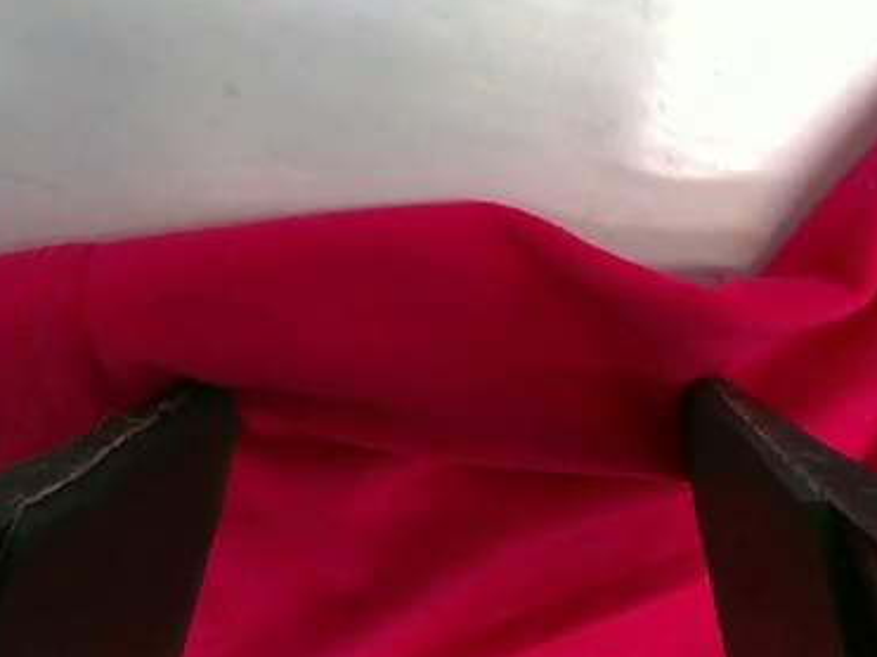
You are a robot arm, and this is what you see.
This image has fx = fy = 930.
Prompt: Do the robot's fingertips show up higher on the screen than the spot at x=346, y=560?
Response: Yes.

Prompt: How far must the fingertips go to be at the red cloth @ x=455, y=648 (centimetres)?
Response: Around 5.4 centimetres to the red cloth @ x=455, y=648.

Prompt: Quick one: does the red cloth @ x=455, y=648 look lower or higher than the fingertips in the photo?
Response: The red cloth @ x=455, y=648 is lower in the photo.

